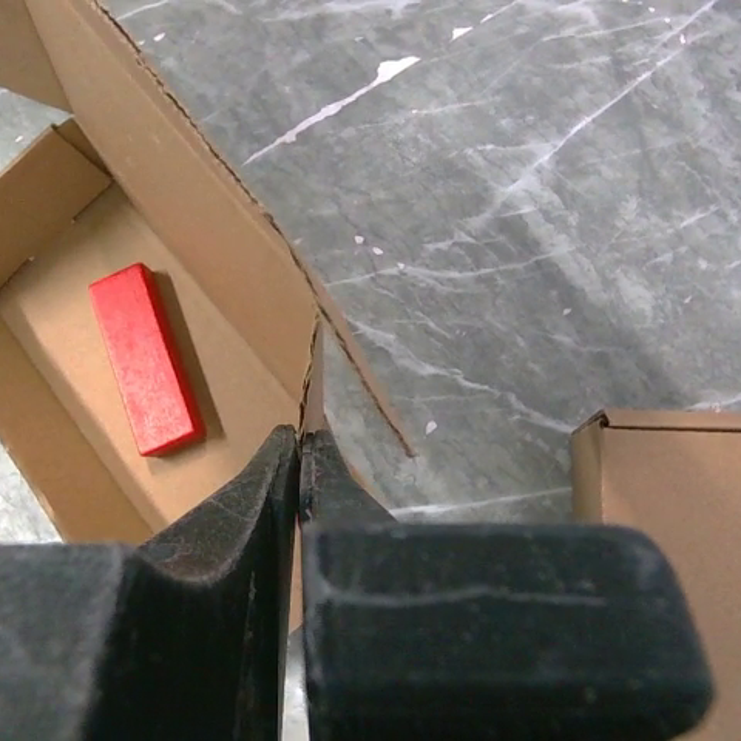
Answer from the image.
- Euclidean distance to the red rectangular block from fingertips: 5.5 inches.
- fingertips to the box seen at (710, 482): 4.8 inches.
